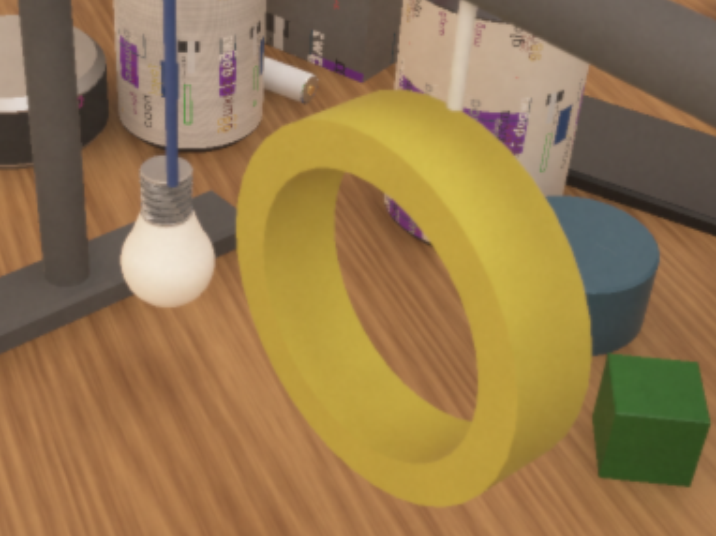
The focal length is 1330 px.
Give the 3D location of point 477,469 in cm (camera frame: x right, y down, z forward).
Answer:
(2.7, 4.6, 30.4)

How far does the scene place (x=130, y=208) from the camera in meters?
0.555

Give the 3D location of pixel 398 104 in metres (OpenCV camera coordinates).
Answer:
(0.009, -0.037, 0.304)

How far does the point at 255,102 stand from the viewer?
0.596 meters

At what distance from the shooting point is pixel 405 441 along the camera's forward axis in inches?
13.25

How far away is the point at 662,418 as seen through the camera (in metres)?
0.430

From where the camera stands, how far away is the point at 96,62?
583 mm

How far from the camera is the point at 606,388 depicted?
0.450 m

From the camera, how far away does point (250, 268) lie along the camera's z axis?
1.143 feet

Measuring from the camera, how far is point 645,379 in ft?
1.456

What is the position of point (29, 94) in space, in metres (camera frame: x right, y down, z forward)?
(-0.111, -0.058, 0.445)

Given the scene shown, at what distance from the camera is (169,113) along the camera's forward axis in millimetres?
394
